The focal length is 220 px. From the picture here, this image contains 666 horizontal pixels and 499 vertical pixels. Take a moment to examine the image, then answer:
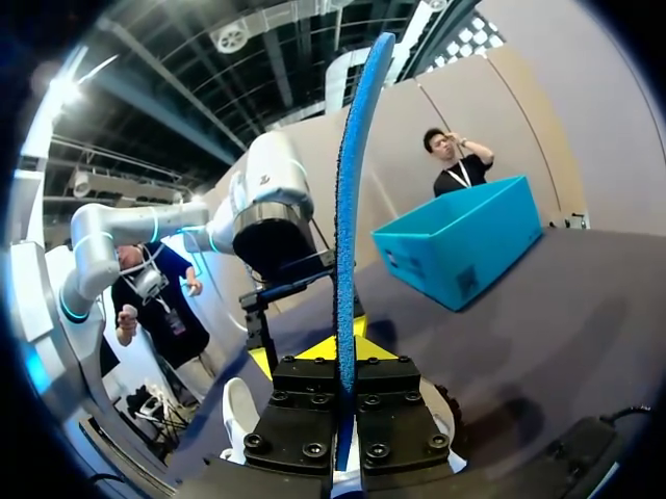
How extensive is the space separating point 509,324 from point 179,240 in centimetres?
209.6

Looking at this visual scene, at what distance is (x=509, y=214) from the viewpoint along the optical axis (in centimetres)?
32.7

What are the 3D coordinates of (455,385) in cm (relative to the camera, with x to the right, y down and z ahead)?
(12.6, 15.2, 20.2)

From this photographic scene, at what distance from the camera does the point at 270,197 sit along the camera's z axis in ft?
0.829

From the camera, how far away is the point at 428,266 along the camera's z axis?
1.187ft

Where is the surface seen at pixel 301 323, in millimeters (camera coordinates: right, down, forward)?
(-147, 215, 659)

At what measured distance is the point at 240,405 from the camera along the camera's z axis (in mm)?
114

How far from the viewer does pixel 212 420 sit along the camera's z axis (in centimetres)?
30.2

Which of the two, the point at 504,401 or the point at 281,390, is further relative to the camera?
the point at 504,401

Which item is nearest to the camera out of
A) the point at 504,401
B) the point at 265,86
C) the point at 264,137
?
the point at 504,401

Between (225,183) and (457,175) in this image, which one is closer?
(457,175)

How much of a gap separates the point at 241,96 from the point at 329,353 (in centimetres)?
552.5

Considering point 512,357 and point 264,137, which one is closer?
point 512,357

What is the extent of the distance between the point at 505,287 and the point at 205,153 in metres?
6.462

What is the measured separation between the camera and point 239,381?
0.133m

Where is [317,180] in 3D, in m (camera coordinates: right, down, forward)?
(-0.232, -0.582, 1.613)

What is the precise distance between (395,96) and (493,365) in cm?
205.2

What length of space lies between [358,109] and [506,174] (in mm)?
2114

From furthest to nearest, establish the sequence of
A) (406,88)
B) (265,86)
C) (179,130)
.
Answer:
(265,86), (179,130), (406,88)

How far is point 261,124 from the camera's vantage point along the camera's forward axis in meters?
4.763

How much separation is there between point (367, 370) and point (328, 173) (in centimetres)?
171.5

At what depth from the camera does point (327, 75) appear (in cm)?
375.6

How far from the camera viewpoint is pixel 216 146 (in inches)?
171.49
